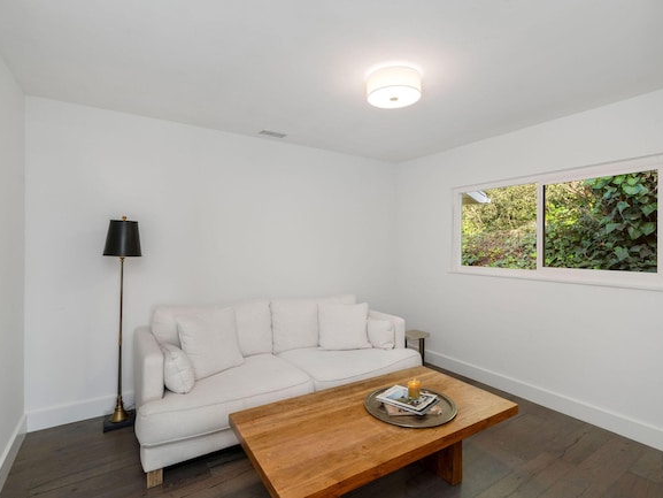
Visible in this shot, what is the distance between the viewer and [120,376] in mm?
2794

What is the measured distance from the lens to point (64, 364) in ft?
9.26

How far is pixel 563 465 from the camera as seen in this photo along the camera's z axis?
2.22 m

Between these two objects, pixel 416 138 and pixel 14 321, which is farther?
pixel 416 138

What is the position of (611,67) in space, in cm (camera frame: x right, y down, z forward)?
(168, -109, 210)

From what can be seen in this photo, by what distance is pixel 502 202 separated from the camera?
3536 millimetres

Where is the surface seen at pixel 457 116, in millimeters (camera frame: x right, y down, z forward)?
(1044, -1088, 2934)

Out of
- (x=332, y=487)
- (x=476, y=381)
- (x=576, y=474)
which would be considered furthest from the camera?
(x=476, y=381)

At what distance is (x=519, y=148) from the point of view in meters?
3.25

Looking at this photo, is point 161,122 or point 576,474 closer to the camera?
point 576,474

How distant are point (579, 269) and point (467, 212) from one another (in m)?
1.26

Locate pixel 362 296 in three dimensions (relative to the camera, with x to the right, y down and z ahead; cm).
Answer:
(38, 57, 438)

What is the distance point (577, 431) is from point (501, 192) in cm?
213

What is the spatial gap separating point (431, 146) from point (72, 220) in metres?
3.34

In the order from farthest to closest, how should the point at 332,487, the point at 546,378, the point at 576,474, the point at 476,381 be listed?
the point at 476,381 > the point at 546,378 > the point at 576,474 > the point at 332,487

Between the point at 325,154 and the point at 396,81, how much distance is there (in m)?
2.02

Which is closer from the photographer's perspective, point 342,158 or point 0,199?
point 0,199

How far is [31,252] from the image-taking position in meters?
2.71

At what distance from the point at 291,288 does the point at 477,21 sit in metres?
2.85

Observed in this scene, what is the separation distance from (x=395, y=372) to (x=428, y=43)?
2212mm

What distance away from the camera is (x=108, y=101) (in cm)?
279

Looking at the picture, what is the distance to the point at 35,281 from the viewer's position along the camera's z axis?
2.73 metres

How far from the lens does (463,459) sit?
7.59 feet
